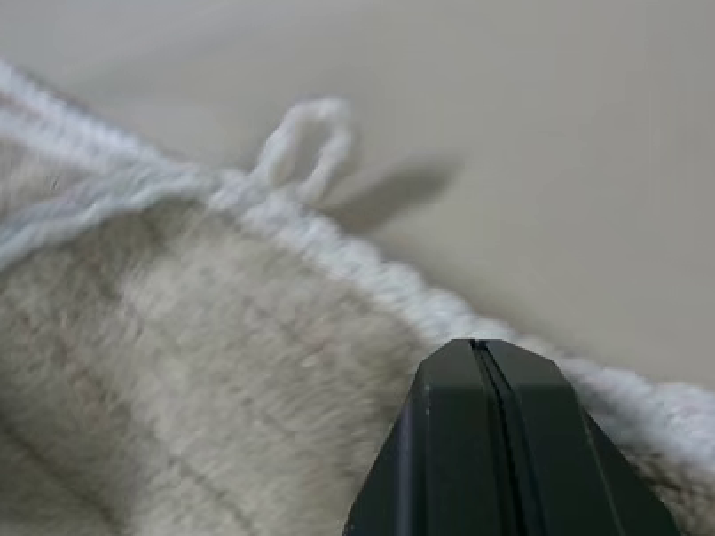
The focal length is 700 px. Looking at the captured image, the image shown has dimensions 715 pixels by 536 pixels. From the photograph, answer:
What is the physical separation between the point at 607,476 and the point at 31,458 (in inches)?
3.38

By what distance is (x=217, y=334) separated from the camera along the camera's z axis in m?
0.112

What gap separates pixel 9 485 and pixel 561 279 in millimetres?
96

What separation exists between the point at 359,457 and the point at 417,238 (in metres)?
0.056

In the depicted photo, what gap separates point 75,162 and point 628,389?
120 mm

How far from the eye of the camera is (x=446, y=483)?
0.063 meters

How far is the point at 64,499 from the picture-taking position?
4.07 inches

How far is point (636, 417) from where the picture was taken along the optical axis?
0.087 metres

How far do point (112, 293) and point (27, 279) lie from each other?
0.060ft

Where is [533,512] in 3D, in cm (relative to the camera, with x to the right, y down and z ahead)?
(1.6, 2.2, 6.1)

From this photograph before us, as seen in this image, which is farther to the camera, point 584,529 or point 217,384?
point 217,384

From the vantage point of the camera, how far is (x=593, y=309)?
0.118 metres

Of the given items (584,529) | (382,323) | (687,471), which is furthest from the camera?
(382,323)

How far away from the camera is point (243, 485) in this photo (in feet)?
0.314

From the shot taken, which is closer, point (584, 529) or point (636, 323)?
point (584, 529)

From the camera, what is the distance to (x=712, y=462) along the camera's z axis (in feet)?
0.265

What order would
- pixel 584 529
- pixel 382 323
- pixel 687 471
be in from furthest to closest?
pixel 382 323
pixel 687 471
pixel 584 529

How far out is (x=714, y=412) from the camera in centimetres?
8.5

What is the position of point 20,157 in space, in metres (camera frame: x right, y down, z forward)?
(-0.075, -0.025, 0.161)

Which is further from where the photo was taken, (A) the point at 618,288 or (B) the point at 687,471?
(A) the point at 618,288

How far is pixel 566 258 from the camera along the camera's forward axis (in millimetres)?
129

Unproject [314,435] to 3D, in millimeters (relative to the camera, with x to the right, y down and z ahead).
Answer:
(-6, 23, 97)

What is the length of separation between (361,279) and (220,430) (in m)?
0.031
